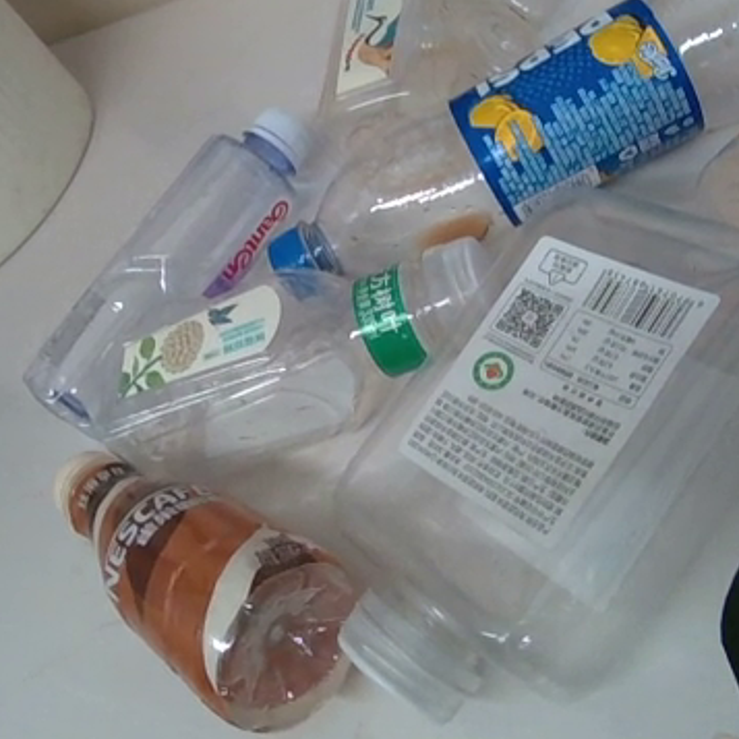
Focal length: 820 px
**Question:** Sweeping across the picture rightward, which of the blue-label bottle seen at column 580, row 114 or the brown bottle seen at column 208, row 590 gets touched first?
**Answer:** the brown bottle

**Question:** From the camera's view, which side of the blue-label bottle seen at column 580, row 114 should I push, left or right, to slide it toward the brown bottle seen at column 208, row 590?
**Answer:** right

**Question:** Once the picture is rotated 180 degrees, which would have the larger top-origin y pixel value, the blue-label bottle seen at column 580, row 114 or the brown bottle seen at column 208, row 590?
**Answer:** the blue-label bottle

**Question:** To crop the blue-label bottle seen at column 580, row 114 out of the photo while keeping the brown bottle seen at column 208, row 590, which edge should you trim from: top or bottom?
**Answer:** top

